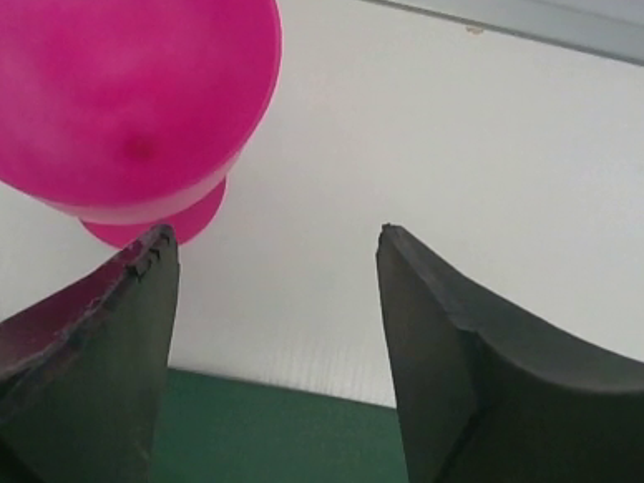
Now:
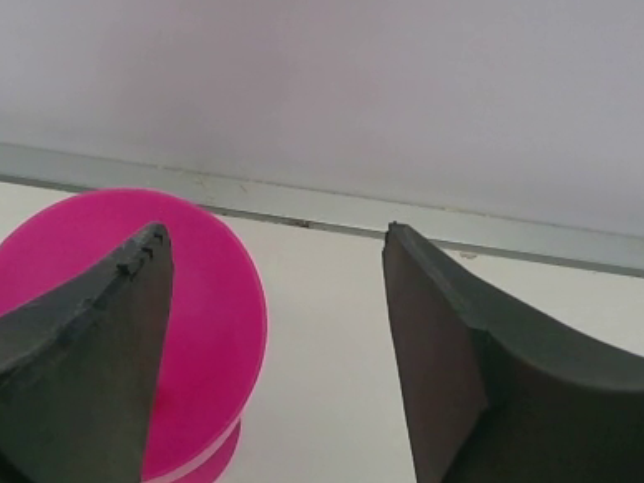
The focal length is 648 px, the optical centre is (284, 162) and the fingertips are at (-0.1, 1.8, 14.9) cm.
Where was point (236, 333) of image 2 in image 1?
[236, 73]
